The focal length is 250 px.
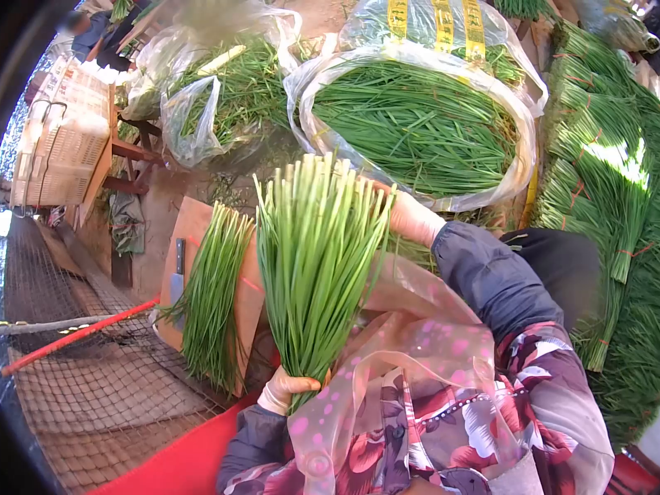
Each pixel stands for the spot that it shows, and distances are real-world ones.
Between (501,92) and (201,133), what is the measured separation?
0.748 meters

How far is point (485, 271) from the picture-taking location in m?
0.276

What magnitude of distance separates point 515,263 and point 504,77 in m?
0.634

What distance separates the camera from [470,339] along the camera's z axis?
23.0 centimetres

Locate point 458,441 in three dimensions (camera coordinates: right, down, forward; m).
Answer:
(0.099, 0.159, 0.140)

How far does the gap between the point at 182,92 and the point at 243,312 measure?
2.100ft

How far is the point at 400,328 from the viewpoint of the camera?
368 mm

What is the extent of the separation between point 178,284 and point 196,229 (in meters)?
0.175

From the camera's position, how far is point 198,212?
625mm

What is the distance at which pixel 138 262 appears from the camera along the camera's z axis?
3.663 feet

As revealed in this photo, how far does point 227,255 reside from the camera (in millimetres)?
551

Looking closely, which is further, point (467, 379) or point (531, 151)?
point (531, 151)

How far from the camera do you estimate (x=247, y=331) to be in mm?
561

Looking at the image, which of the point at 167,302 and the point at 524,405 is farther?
the point at 167,302

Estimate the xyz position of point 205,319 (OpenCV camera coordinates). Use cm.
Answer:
(-31.6, 17.8, 56.2)

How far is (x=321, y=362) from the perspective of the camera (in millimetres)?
312

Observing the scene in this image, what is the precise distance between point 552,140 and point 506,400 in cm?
78.4

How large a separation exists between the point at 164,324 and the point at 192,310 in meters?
0.215

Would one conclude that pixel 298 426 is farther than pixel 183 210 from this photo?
No

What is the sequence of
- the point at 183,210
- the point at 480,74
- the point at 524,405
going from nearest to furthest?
the point at 524,405 → the point at 480,74 → the point at 183,210

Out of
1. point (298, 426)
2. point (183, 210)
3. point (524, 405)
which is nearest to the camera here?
point (524, 405)

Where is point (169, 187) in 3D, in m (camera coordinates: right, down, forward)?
(-0.797, -0.289, 1.036)

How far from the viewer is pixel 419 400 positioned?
20.1cm
